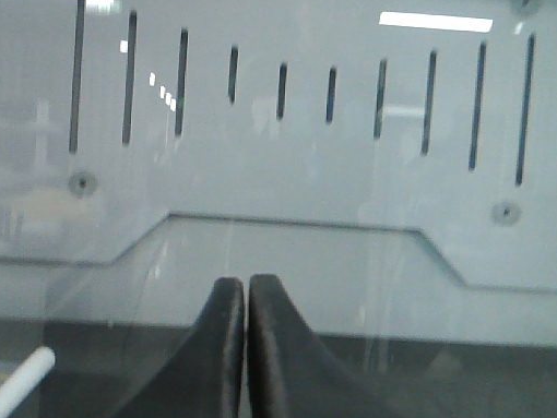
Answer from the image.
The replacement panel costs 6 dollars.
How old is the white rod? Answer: I can't tell its age from the photo.
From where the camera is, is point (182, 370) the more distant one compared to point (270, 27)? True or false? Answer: False
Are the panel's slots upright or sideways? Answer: Upright
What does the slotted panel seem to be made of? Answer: Smooth, shiny plastic
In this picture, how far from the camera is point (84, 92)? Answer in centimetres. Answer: 97.7 cm
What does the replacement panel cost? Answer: The replacement panel costs 6 dollars.
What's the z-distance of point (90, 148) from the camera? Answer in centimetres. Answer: 101.6 cm
